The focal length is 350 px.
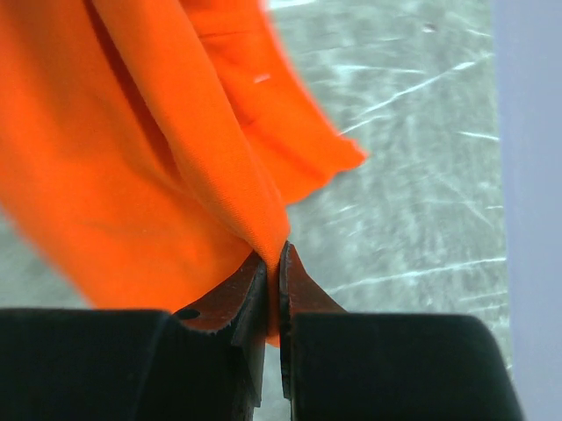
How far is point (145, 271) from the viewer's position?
0.212 metres

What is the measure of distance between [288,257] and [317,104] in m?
0.191

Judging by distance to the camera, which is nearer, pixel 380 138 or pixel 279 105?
pixel 279 105

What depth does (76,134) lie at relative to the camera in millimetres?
192

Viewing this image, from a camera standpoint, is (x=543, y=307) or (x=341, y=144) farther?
(x=543, y=307)

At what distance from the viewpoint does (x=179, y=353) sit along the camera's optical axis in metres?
0.038

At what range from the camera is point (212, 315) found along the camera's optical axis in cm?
7.5

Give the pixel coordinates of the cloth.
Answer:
(133, 158)

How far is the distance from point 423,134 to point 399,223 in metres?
0.091

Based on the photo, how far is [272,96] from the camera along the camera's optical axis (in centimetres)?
25.9

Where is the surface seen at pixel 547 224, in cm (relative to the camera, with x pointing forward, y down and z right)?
(37.3, 1.8, 28.4)

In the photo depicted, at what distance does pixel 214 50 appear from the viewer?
9.33 inches

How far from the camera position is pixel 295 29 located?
0.268 meters

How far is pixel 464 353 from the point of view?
0.103 ft

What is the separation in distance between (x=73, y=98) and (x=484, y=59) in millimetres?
381

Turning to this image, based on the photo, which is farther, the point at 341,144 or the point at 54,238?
the point at 341,144

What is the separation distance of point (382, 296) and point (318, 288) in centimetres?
27.3

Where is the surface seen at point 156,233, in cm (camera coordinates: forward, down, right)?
(20.6, 1.5, -7.8)
